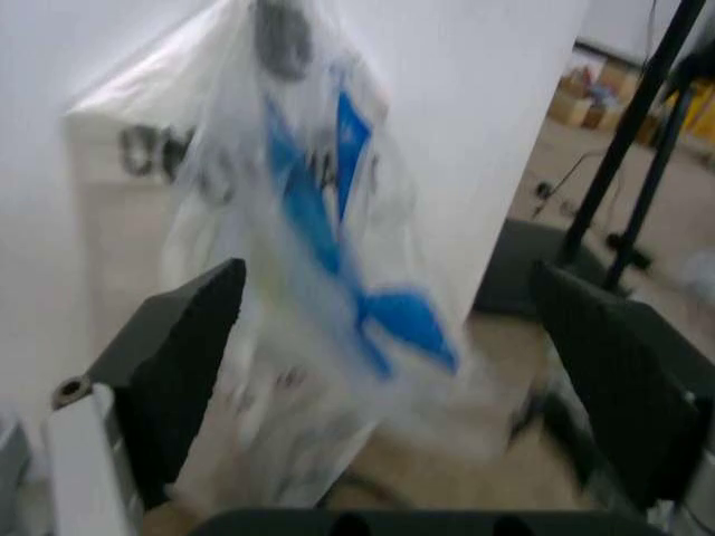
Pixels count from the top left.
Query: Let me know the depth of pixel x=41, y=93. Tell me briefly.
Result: The z-distance from the camera to pixel x=41, y=93 is 0.275 m.
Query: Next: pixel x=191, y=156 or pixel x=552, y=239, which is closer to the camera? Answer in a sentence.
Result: The nearer to the camera, of pixel x=191, y=156 and pixel x=552, y=239, is pixel x=191, y=156.
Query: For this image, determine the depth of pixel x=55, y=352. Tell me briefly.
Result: The image puts pixel x=55, y=352 at a depth of 0.369 m.
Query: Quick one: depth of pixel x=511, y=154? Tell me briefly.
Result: The distance from the camera to pixel x=511, y=154 is 0.622 m.
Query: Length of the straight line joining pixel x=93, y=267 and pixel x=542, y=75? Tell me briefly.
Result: Pixel x=93, y=267 and pixel x=542, y=75 sit about 0.630 m from each other.
